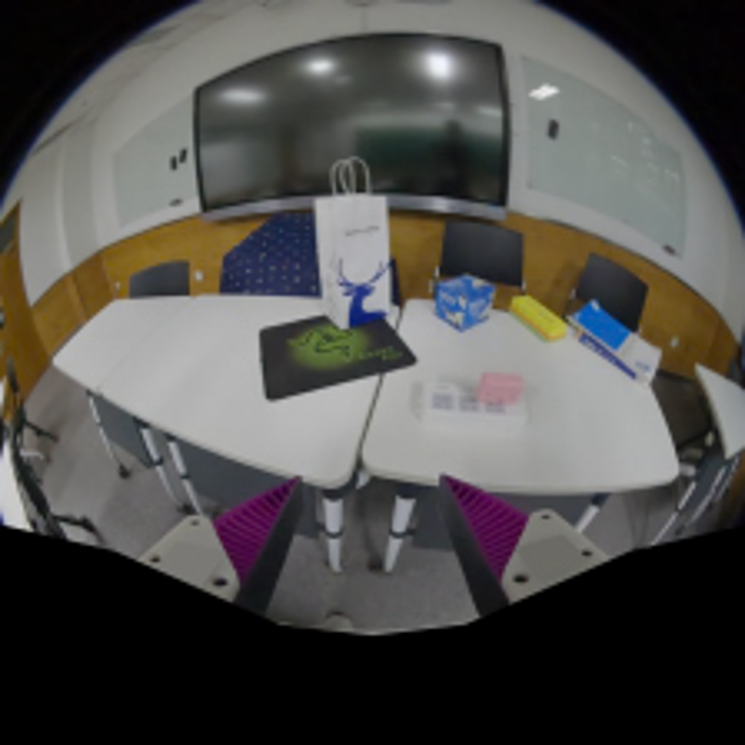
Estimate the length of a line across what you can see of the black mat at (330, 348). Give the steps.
True size ~ 29.1 cm
Edges: (265, 364), (398, 332)
Size in the image = sqrt((398 - 265)**2 + (364 - 332)**2) = 137 px
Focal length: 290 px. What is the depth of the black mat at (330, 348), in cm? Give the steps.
Depth = focal length * true size / size in the image = 290 * 29.1 / 137 = 61.6 cm
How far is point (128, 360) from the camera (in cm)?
59.0
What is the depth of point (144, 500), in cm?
97.2
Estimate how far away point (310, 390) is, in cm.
50.6
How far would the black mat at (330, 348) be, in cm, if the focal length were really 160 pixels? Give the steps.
Depth = focal length * true size / size in the image = 160 * 29.1 / 137 = 34.0 cm
